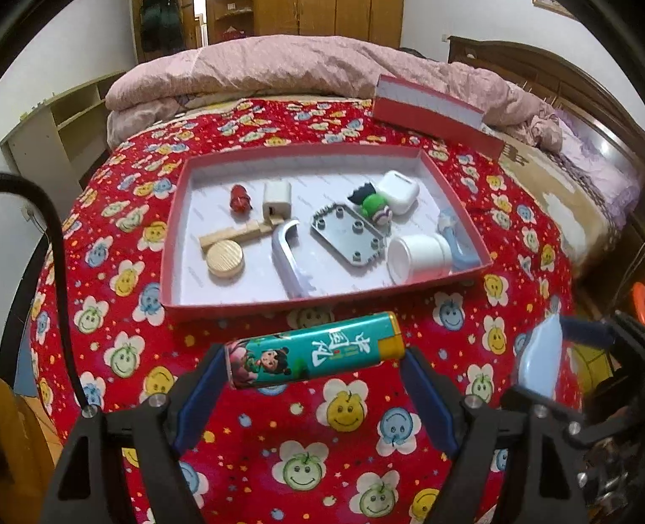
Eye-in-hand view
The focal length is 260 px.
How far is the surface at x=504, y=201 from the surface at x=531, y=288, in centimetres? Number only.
14.6
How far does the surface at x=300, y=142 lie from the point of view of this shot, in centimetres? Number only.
34.3
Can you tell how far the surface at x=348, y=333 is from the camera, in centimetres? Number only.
10.8
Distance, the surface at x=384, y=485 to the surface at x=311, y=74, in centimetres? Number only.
84.3
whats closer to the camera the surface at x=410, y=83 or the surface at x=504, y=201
surface at x=504, y=201
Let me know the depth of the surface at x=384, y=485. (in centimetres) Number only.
12.4
